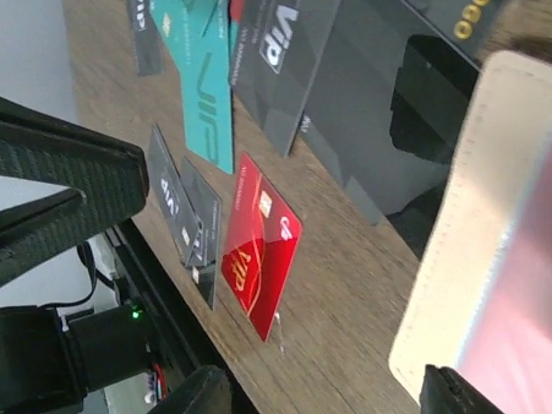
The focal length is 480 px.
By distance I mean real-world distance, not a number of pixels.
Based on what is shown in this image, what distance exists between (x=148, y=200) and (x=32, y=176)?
0.853 feet

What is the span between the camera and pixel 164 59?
0.940ft

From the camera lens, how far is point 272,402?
0.848ft

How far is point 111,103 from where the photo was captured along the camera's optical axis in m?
0.41

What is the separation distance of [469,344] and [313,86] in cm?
9.8

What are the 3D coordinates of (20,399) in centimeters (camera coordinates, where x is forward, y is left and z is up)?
(34.1, 17.7, -13.4)

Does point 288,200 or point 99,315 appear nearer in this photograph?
point 288,200

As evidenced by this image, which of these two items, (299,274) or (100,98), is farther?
(100,98)

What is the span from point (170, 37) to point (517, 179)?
217mm

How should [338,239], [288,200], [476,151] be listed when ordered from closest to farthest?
[476,151] → [338,239] → [288,200]

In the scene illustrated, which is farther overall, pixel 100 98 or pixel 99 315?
pixel 100 98

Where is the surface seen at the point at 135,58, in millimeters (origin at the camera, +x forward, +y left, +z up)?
(333, 94, 100)

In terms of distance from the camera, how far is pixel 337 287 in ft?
0.60

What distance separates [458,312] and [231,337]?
0.19m

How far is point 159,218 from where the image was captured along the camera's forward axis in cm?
36.3

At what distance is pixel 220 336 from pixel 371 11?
22.7 cm

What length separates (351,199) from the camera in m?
0.16

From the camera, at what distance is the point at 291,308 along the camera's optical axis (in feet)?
0.71

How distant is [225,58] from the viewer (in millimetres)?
218

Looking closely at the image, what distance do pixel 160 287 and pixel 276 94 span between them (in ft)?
0.88

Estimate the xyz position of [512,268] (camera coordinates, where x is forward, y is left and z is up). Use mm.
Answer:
(107, -56, -15)

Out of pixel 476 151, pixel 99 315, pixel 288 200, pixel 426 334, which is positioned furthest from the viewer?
pixel 99 315

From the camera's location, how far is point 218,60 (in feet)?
0.74
